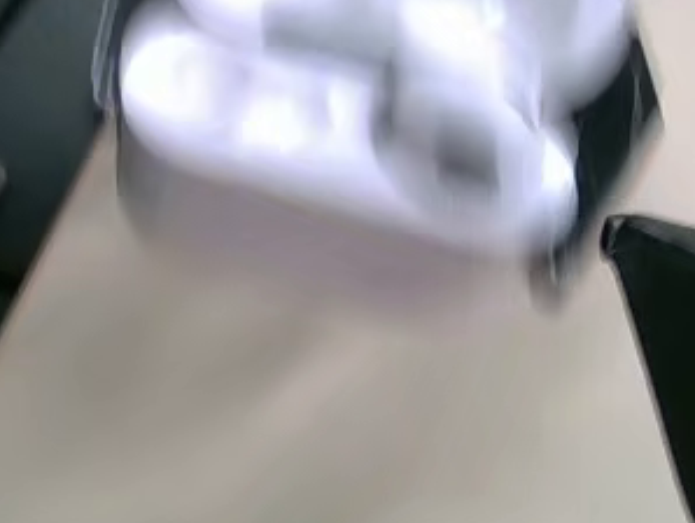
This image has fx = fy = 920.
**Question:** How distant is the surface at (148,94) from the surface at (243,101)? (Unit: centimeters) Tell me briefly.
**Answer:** Close to 1 centimetre.

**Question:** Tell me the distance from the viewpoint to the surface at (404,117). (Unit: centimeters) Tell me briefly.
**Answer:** The depth is 10 centimetres.

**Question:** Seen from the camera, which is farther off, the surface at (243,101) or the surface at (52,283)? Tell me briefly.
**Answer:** the surface at (52,283)

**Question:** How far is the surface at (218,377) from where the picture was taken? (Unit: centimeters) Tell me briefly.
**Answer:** 24 centimetres or so.

